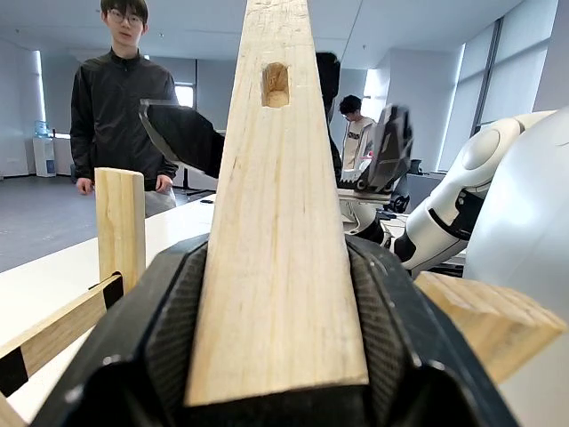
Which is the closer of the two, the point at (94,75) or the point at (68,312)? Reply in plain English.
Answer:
The point at (68,312) is closer.
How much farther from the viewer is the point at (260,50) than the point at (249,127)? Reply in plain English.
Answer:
The point at (260,50) is farther by 0.024 metres.
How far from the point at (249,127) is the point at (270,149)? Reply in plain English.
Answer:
I get 0.013 metres.
